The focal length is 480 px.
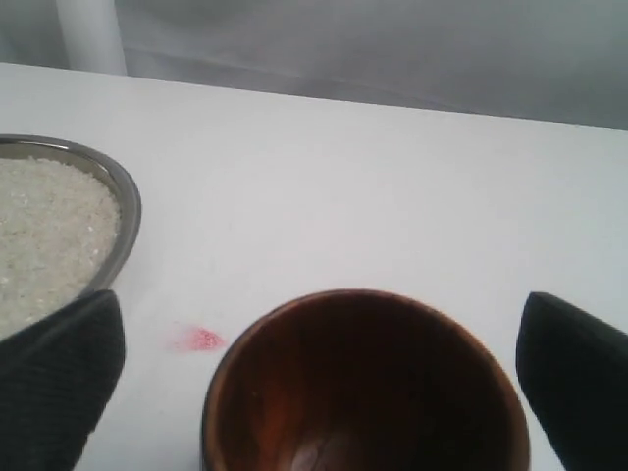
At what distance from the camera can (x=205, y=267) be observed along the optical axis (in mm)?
259

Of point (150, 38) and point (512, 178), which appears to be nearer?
point (512, 178)

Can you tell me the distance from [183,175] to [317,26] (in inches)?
12.42

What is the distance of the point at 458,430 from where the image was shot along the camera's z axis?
12.0 cm

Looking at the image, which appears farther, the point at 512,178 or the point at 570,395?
the point at 512,178

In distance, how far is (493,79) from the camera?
519 millimetres

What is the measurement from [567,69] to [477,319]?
1.207 feet

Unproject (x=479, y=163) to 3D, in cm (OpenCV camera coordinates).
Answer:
(12.1, -3.8, 35.3)

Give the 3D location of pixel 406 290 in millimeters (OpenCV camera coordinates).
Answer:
(47, 38, 244)

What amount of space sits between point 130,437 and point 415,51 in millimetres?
480

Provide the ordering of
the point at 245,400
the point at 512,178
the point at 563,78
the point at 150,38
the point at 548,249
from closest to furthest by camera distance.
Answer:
the point at 245,400
the point at 548,249
the point at 512,178
the point at 563,78
the point at 150,38

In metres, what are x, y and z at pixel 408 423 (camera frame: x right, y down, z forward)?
(0.027, 0.058, 0.137)

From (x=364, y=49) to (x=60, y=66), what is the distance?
397mm

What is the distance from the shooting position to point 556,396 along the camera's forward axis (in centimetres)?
9.2

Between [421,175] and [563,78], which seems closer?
[421,175]

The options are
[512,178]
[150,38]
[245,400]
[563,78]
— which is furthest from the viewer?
[150,38]

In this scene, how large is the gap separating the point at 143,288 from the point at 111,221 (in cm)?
3.7

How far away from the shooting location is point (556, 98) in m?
0.50

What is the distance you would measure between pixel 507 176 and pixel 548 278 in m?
0.10

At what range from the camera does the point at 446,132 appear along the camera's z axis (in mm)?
394

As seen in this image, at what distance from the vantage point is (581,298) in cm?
24.0

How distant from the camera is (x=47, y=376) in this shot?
0.08 metres

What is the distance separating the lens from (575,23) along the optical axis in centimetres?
46.4
